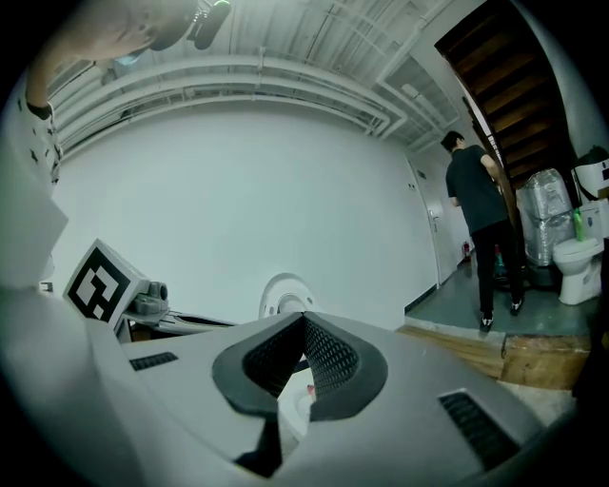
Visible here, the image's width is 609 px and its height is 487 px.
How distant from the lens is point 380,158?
156.8 cm

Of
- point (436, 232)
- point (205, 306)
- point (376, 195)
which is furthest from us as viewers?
point (436, 232)

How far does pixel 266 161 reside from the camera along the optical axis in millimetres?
1042

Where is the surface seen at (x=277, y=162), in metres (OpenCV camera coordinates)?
(-0.214, -0.646, 1.072)

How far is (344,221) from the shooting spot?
1.171 metres

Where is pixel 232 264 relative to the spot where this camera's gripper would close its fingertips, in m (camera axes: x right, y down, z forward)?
(-0.434, 0.093, 0.726)

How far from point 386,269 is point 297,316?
1.399 meters

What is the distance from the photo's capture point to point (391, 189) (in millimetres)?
1503

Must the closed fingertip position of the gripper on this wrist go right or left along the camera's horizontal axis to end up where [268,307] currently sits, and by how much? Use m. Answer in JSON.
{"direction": "left", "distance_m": 0.191}

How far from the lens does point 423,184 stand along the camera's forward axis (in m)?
1.885

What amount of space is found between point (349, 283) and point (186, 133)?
6.157ft

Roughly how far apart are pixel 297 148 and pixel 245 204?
2.323 ft

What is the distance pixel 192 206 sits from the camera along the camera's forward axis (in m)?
0.809

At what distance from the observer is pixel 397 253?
1328 millimetres

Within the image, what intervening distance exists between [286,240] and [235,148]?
2.805ft

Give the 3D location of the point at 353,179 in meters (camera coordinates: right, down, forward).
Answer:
(0.490, -0.613, 1.308)

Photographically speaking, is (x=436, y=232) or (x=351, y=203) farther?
(x=436, y=232)

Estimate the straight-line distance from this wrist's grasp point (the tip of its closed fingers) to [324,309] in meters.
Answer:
0.867

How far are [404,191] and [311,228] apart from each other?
4.921 ft

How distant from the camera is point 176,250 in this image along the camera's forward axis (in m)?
0.727

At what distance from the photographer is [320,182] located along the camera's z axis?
1.166m

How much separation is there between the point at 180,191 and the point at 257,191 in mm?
561

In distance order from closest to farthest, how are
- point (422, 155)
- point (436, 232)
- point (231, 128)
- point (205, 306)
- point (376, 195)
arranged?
point (205, 306) → point (231, 128) → point (376, 195) → point (436, 232) → point (422, 155)

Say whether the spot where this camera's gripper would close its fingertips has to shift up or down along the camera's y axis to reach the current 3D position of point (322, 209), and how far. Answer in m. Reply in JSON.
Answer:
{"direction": "up", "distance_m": 0.305}

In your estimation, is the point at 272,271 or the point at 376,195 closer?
the point at 272,271

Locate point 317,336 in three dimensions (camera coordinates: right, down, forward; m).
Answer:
(0.009, 0.064, 0.086)
